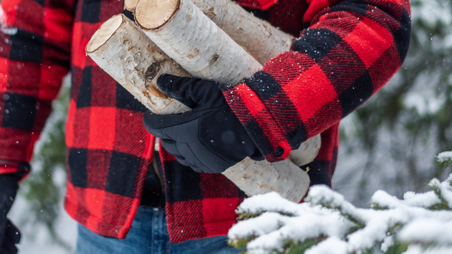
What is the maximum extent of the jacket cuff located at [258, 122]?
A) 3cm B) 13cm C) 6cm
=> B
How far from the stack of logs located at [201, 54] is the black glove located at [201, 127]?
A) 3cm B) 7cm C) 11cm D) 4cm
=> C
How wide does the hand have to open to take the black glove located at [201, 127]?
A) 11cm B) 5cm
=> A
